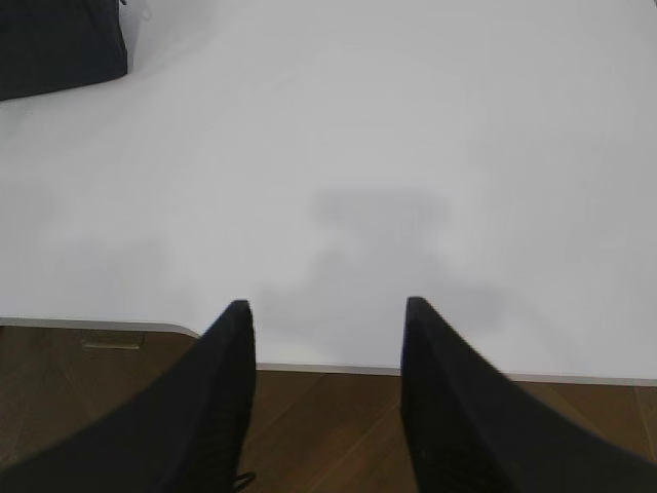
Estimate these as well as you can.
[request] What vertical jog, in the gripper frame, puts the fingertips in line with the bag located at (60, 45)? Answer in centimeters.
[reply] up: 3.5 centimeters
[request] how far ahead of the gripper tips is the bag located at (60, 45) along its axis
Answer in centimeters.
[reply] 37.4 centimeters
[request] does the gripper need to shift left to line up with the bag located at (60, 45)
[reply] yes
